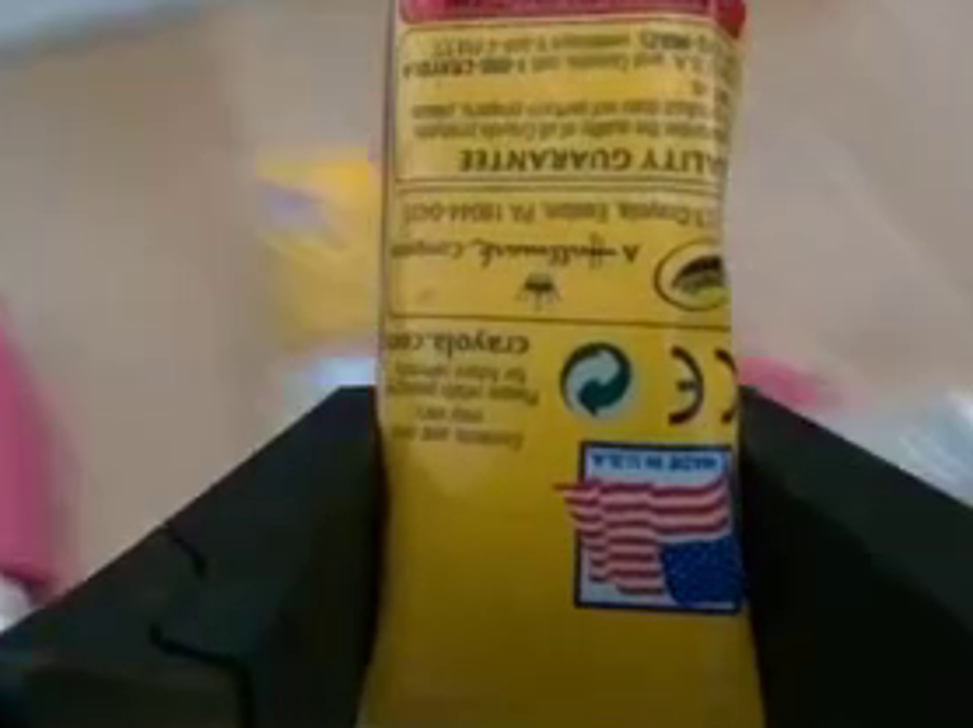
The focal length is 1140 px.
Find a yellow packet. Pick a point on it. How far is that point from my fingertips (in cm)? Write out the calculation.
Where the fingertips would meet: pixel (540, 426), depth ~ 10.9 cm
Yellow packet: pixel (572, 197), depth ~ 9.1 cm
Forward = object depth - fingertip depth = 9.1 - 10.9 = -1.8 cm
Right of the fingertips ~ 0.1 cm
Down from the fingertips ~ -2.1 cm
Straight-line distance = sqrt(forward**2 + right**2 + down**2) = sqrt((-1.8)**2 + 0.1**2 + (-2.1)**2) = 2.8 cm
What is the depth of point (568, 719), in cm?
8.7
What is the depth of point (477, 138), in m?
0.09
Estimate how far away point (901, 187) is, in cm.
28.3
